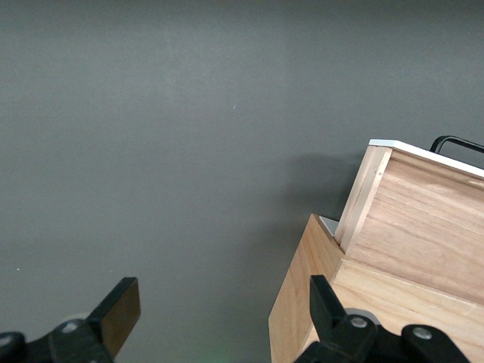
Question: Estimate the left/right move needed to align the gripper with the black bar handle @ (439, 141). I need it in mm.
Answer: 279 mm to the right

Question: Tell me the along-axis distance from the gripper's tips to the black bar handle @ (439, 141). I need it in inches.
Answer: 10 in

